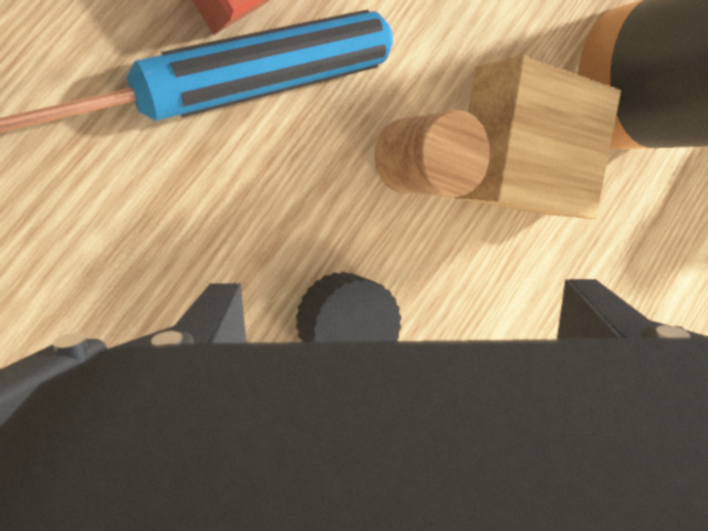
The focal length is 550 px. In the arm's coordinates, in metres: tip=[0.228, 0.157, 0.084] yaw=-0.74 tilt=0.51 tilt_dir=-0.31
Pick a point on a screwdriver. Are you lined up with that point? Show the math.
Screwdriver: pixel (238, 69)
Going straight down, the gripper lands at: (290, 266)
Error right in the image ≈ -0.019 m
Error up in the image ≈ 0.056 m
Image right, in the arm's axes = (cos(yaw), sin(yaw)) = (cos(-0.74), sin(-0.74)) = (0.738, -0.674)
Image up, in the arm's axes = (-sin(yaw), cos(yaw)) = (0.674, 0.738)
Move = error right × image right + error up × image up = -0.019 × (0.738, -0.674) + 0.056 × (0.674, 0.738) = (0.024, 0.054) m
Goal = tip + move = (0.228, 0.157) + (0.024, 0.054) = (0.252, 0.211) m
Distance to move = √(0.024² + 0.054²) = 0.059 m
Lined up (within 0.02 m)? 0.059 ≥ 0.02, so no
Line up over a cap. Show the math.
Cap: pixel (347, 311)
Going straight down, the gripper lands at: (290, 266)
Error right in the image ≈ 0.013 m
Error up in the image ≈ -0.013 m
Image right, in the arm's axes = (cos(yaw), sin(yaw)) = (cos(-0.74), sin(-0.74)) = (0.738, -0.674)
Image up, in the arm's axes = (-sin(yaw), cos(yaw)) = (0.674, 0.738)
Move = error right × image right + error up × image up = 0.013 × (0.738, -0.674) + (-0.013) × (0.674, 0.738) = (0.001, -0.018) m
Goal = tip + move = (0.228, 0.157) + (0.001, -0.018) = (0.229, 0.139) m
Distance to move = √(0.001² + (-0.018)²) = 0.018 m
Already lined up (within 0.02 m)? 0.018 < 0.02, so yes
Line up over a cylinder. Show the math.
Cylinder: pixel (433, 154)
Going straight down, the gripper lands at: (290, 266)
Error right in the image ≈ 0.035 m
Error up in the image ≈ 0.035 m
Image right, in the arm's axes = (cos(yaw), sin(yaw)) = (cos(-0.74), sin(-0.74)) = (0.738, -0.674)
Image up, in the arm's axes = (-sin(yaw), cos(yaw)) = (0.674, 0.738)
Move = error right × image right + error up × image up = 0.035 × (0.738, -0.674) + 0.035 × (0.674, 0.738) = (0.049, 0.002) m
Goal = tip + move = (0.228, 0.157) + (0.049, 0.002) = (0.277, 0.159) m
Distance to move = √(0.049² + 0.002²) = 0.049 m
Already lined up (within 0.02 m)? 0.049 ≥ 0.02, so no
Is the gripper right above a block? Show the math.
Block: pixel (542, 137)
Going straight down, the gripper lands at: (290, 266)
Error right in the image ≈ 0.081 m
Error up in the image ≈ 0.040 m
Image right, in the arm's axes = (cos(yaw), sin(yaw)) = (cos(-0.74), sin(-0.74)) = (0.738, -0.674)
Image up, in the arm's axes = (-sin(yaw), cos(yaw)) = (0.674, 0.738)
Move = error right × image right + error up × image up = 0.081 × (0.738, -0.674) + 0.040 × (0.674, 0.738) = (0.087, -0.025) m
Goal = tip + move = (0.228, 0.157) + (0.087, -0.025) = (0.315, 0.132) m
Distance to move = √(0.087² + (-0.025)²) = 0.091 m
Lined up (within 0.02 m)? 0.091 ≥ 0.02, so no
